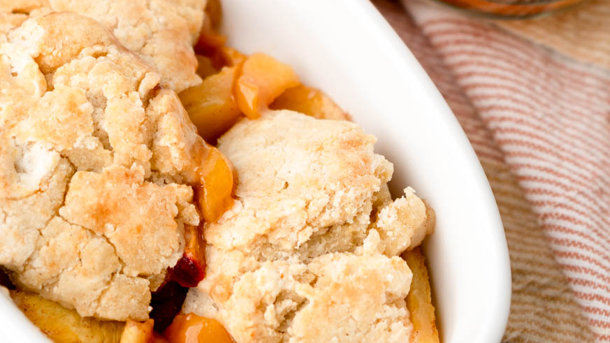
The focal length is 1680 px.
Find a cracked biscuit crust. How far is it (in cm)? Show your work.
Pixel: (76, 167)
Opposite edges: (31, 17), (121, 319)
Size in pixels = √((121 − 31)² + (319 − 17)²) = 315 px
Physical size ≈ 6.3 cm
Distance from the camera = focal length × physical size / size in pixels = 1680 × 6.3 / 315 = 33.6 cm
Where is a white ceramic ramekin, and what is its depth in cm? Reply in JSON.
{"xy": [258, 19], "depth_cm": 38.7}
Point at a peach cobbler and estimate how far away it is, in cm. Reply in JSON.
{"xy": [157, 181], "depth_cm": 34.0}
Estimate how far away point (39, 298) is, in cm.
33.0
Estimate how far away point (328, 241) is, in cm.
33.8
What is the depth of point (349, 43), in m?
0.367
